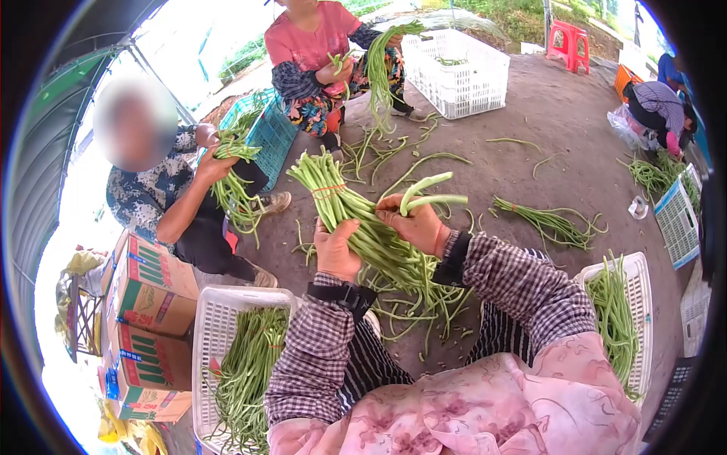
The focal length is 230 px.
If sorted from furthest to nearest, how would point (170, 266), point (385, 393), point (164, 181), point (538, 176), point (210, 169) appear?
point (170, 266) → point (538, 176) → point (164, 181) → point (210, 169) → point (385, 393)

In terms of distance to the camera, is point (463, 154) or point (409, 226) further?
point (463, 154)

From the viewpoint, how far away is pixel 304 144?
1216mm

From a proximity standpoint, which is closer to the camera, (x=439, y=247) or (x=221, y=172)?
(x=439, y=247)

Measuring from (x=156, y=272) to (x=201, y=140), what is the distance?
2.370ft

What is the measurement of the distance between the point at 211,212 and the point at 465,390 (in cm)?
104.5

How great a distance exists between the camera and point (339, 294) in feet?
1.03

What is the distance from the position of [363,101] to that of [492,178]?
36.32 inches

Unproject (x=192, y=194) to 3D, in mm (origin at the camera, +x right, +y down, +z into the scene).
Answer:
(-458, -92, 495)

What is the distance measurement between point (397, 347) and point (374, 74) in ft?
3.03

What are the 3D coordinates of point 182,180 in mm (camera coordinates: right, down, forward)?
(-693, -186, 680)

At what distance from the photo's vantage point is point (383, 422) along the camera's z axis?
21.9 cm

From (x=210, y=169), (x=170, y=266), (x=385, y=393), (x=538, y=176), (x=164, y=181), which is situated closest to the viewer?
(x=385, y=393)

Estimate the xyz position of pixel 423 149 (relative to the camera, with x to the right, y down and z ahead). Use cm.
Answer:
(27.5, -36.5, 99.5)

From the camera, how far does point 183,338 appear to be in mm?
882

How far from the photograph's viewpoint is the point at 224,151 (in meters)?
0.49

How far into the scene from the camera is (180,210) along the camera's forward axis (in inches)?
19.50

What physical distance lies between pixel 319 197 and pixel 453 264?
210mm

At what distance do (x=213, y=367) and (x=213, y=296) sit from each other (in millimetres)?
256

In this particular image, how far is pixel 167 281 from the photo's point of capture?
827 mm

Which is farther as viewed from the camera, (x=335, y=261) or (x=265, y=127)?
(x=265, y=127)

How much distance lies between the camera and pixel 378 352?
1.242 feet

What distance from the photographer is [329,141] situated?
42.80 inches
